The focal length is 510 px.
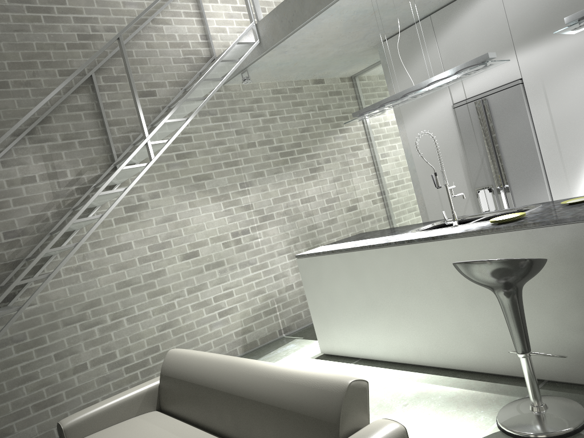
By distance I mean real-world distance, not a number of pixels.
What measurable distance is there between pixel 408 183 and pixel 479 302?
11.9ft

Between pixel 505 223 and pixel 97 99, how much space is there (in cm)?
387

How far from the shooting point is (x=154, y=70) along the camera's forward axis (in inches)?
211

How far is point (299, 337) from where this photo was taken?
5.64 m

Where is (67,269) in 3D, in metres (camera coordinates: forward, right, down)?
(4.60, -2.04, 0.46)

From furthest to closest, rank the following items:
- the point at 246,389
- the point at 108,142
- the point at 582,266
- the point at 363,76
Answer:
1. the point at 363,76
2. the point at 108,142
3. the point at 582,266
4. the point at 246,389

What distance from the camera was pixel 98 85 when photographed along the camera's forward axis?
5.00 meters

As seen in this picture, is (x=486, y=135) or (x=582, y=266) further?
(x=486, y=135)

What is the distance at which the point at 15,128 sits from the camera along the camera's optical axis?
3.66 meters

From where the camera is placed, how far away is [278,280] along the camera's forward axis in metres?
5.92

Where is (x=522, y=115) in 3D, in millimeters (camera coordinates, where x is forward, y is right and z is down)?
(4687, 2133, -959)

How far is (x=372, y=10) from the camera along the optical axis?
4706 mm

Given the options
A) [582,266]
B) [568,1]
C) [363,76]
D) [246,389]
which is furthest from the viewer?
[363,76]

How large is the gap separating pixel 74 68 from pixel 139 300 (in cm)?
233

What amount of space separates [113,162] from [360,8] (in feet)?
9.02

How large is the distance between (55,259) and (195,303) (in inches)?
56.4

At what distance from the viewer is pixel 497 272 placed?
246cm

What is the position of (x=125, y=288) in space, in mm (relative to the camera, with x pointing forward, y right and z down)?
(4880, -1604, 669)

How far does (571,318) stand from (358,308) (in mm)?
1723

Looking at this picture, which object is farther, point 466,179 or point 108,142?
point 466,179

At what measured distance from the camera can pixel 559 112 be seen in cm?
446

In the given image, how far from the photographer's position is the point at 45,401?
435 centimetres

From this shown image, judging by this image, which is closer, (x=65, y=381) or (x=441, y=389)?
(x=441, y=389)
